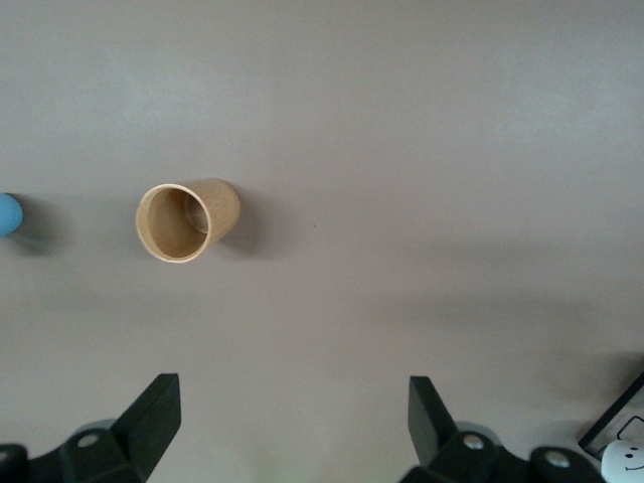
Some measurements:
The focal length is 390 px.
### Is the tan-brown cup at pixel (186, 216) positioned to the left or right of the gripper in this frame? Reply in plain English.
Left, judging by the image.

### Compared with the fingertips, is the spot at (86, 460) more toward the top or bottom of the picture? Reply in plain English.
The spot at (86, 460) is nearer the bottom of the picture than the fingertips.

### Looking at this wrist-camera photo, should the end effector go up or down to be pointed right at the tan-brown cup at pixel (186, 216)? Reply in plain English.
Camera frame says up.

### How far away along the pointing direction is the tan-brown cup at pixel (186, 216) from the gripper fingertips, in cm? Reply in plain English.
33 centimetres forward.

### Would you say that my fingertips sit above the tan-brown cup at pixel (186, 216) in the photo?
No.

